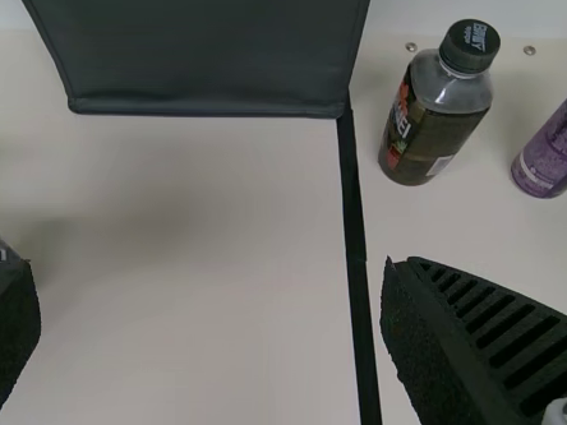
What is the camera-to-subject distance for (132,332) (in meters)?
0.43

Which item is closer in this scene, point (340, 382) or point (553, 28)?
point (340, 382)

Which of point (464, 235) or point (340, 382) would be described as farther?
point (464, 235)

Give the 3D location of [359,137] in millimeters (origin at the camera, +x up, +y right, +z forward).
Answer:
(80, 81, 553)

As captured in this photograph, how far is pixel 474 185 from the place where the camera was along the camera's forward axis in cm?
53.6

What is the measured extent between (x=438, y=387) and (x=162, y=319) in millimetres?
381

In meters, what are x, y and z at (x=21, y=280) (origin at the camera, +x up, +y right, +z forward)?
(-0.014, -0.055, 0.101)

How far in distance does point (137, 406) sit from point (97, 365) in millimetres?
50

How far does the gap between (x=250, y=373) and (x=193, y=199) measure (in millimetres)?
179

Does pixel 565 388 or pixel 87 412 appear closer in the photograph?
pixel 565 388

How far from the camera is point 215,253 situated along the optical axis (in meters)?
0.47

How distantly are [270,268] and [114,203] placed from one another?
0.17m

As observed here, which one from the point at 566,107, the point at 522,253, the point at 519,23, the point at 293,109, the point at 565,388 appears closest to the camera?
the point at 565,388

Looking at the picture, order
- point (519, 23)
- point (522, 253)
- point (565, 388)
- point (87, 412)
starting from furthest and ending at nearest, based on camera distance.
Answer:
point (519, 23)
point (522, 253)
point (87, 412)
point (565, 388)

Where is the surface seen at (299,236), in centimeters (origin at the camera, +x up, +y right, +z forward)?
(-2.4, 1.5, 48.8)

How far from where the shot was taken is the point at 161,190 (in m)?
0.50

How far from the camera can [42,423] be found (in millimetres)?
384

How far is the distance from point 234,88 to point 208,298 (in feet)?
0.72

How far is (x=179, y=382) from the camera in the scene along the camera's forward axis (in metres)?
0.41

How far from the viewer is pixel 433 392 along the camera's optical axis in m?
0.09

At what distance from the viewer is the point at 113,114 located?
1.765 ft

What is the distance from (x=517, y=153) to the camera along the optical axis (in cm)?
56.2

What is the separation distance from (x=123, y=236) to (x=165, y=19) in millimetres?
201
